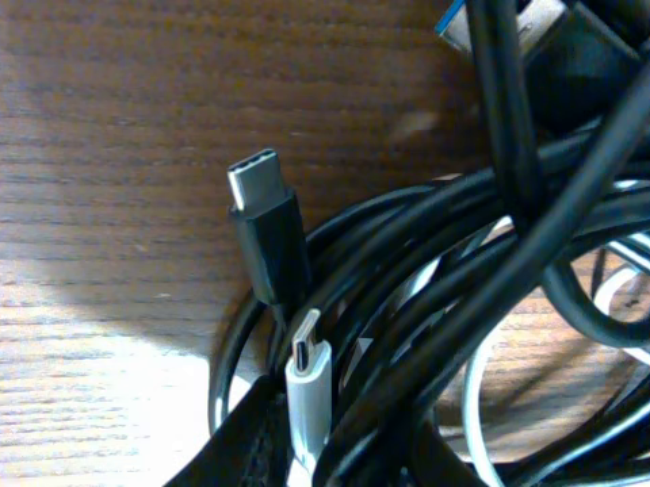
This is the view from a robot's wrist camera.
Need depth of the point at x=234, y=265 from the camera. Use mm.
85 mm or so.
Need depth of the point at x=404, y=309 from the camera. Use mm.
79 mm or so.
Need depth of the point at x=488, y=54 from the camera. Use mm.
60 mm or so.
